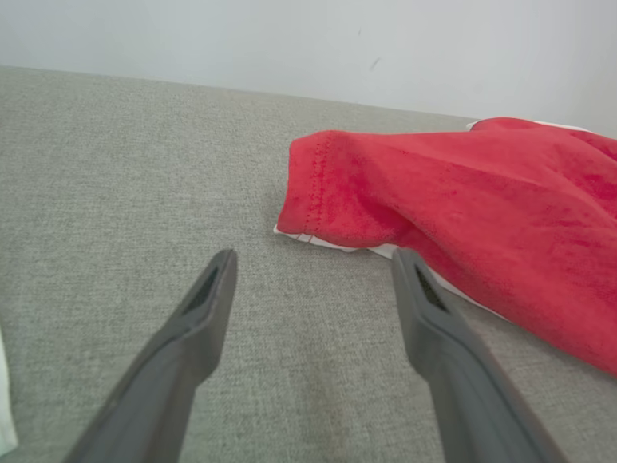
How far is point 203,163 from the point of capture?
217 millimetres

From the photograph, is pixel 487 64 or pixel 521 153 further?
pixel 487 64

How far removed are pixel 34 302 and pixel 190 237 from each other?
6.2cm

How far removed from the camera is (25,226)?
155 mm

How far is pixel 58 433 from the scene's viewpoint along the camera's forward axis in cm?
10.4

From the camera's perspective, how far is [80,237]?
157mm

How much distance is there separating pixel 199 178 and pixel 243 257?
0.201 feet

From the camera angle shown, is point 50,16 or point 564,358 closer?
point 564,358

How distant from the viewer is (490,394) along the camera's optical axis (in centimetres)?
6.3

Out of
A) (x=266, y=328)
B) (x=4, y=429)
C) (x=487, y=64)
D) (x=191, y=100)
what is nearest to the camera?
(x=4, y=429)

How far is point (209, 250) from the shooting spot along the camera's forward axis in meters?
0.167

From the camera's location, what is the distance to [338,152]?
0.563ft

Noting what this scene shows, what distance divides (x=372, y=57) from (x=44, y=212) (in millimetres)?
473

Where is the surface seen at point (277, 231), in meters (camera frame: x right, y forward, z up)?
(-0.014, 0.177, 0.000)

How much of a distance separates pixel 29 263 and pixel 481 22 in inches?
23.62

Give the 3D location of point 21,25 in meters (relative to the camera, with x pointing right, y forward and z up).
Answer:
(-0.308, 0.411, 0.222)

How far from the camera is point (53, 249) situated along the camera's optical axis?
149 mm
